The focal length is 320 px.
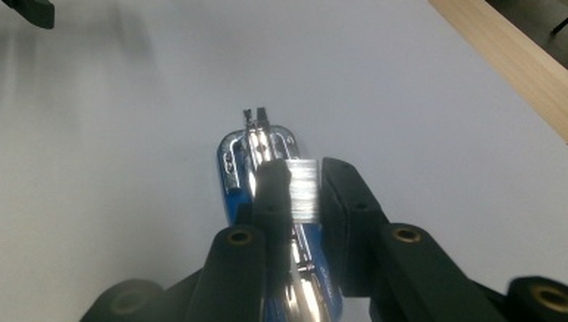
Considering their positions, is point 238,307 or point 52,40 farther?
point 52,40

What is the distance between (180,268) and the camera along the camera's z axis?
7.30 inches

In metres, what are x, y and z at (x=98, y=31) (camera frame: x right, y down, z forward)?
(-0.183, -0.127, 0.309)

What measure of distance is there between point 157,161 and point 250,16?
7.44 inches

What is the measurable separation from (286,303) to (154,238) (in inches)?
3.77

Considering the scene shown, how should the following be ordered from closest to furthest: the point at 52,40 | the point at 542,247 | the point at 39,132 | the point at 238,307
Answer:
1. the point at 238,307
2. the point at 542,247
3. the point at 39,132
4. the point at 52,40

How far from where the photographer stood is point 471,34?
356 millimetres

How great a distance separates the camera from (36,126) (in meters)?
0.24

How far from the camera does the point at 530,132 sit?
0.835 ft

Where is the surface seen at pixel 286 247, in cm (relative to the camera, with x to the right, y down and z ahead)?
(0.1, 2.2, 8.0)

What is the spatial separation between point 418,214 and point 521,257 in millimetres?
63

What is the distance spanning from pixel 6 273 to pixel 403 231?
223 mm

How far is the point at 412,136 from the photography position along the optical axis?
248 mm

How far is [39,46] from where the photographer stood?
0.965ft

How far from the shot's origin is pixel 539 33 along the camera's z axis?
1558 mm

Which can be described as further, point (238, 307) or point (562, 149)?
point (562, 149)

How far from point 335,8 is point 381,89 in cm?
12.5

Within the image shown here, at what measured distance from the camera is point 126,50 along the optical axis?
294 millimetres

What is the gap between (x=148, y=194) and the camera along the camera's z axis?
212 mm

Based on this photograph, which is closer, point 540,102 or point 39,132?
point 39,132

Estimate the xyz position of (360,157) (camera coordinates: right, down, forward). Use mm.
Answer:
(56, -3, 236)

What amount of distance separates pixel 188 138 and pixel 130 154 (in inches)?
1.68

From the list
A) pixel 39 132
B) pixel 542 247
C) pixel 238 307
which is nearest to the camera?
pixel 238 307
